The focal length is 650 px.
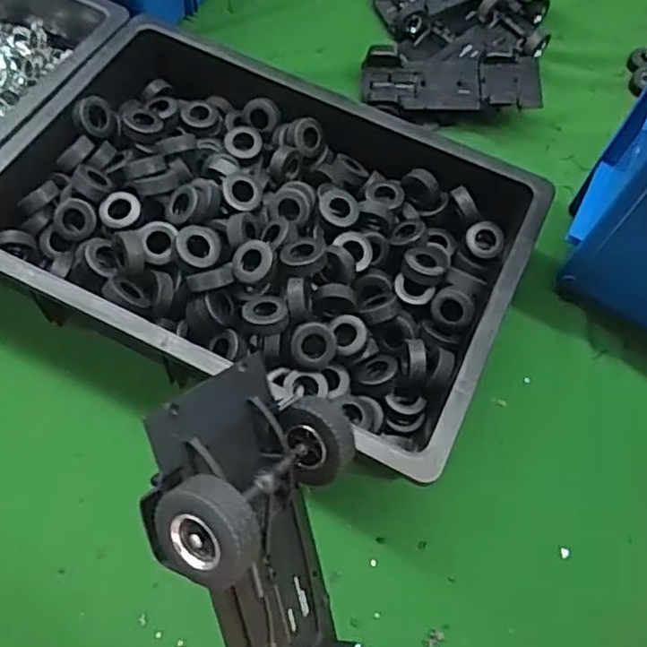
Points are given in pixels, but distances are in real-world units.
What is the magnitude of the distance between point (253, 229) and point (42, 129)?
0.213m

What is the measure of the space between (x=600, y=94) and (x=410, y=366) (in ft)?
1.613

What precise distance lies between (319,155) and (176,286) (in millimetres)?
212

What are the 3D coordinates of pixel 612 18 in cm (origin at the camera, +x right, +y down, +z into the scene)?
(38.8, -41.0, 87.5)

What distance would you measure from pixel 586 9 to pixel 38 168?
73.7 cm

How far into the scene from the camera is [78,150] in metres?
0.598

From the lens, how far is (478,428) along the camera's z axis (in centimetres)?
57.9

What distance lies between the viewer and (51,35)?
733mm

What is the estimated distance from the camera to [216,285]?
0.534 m

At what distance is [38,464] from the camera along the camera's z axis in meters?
0.528

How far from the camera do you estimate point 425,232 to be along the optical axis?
606mm

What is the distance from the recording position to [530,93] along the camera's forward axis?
71.7 cm

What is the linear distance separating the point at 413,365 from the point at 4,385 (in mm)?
350

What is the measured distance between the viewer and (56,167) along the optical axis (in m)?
0.601

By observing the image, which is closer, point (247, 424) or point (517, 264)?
point (247, 424)

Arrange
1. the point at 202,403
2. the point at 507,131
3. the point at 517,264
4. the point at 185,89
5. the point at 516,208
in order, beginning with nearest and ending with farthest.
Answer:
1. the point at 202,403
2. the point at 517,264
3. the point at 516,208
4. the point at 185,89
5. the point at 507,131

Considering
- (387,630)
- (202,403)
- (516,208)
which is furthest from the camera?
(516,208)

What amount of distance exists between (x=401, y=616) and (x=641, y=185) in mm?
375

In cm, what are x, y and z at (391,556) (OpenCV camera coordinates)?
(5.4, 18.7, 52.1)

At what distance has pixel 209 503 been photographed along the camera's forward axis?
0.728ft

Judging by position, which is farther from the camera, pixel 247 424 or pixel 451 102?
pixel 451 102

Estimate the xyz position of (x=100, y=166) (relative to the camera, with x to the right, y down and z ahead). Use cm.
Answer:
(-20.7, -14.6, 60.6)

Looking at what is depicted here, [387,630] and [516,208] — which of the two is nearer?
[387,630]
